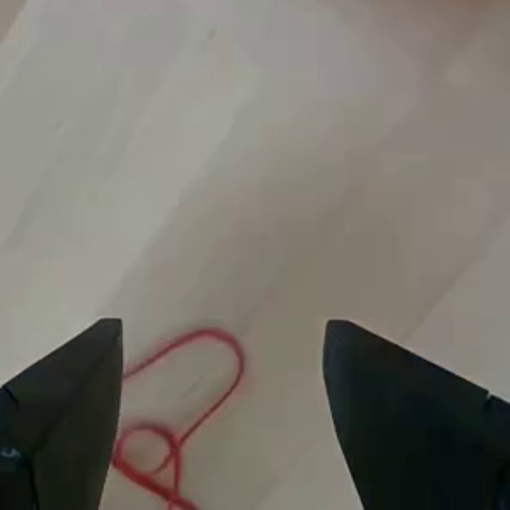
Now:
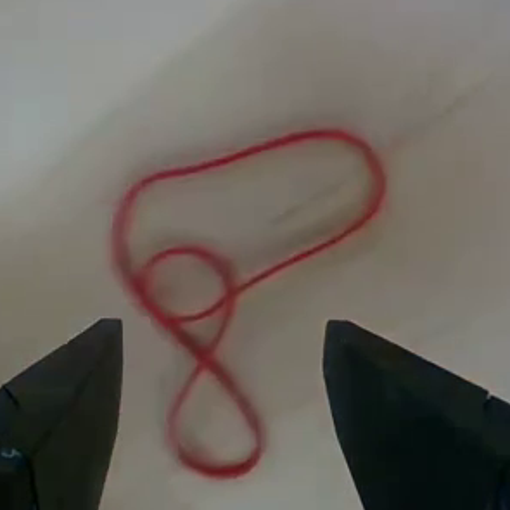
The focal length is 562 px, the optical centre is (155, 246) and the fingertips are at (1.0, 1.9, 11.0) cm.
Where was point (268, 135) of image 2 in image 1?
[175, 337]
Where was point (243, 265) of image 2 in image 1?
[177, 427]
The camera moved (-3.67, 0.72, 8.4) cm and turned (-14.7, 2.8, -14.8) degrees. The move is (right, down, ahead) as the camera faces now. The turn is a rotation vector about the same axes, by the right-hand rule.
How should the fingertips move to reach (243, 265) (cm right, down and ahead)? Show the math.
Same point in image 1: (177, 427)
Lens distortion: small
Without the rotation = (177, 427) rotated by (14.7, -2.8, 14.8) degrees = (123, 275)
Disparity in x = 123 - 243 = -120 px
Pixels from centre = 123 - 155 = -32 px
Depth = (focal length * move right - pixels from centre * move ahead) / disparity = (562 * (-3.67) - (-32) * 8.4) / (-120) = (-2062.54 - (-268.8)) / (-120) = -1793.74 / (-120) = 14.9 cm
Right of the camera = (x - centre x) * depth / focal length = (243 - 155) * 14.9 / 562 = 2.3 cm
Down from the camera = (y - centre y) * depth / focal length = (265 - 246) * 14.9 / 562 = 0.5 cm
Offset = (right, down, depth) - fingertips = (2.3, 0.5, 14.9) - (1.0, 1.9, 11.0) = (1.3, -1.4, 3.9) cm
Is that point where the fingertips would close? no
